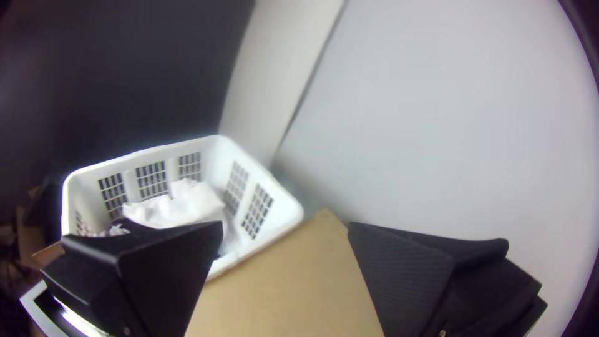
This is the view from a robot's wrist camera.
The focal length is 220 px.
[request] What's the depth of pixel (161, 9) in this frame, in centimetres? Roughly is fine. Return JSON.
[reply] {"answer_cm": 71}
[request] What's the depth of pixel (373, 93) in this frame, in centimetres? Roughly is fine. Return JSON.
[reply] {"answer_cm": 65}
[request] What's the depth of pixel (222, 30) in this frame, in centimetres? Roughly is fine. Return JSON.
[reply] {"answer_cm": 98}
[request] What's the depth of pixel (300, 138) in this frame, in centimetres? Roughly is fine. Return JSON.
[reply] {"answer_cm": 93}
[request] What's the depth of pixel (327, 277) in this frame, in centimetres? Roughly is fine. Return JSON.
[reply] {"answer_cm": 44}
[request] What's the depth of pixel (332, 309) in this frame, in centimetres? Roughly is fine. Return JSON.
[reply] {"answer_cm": 38}
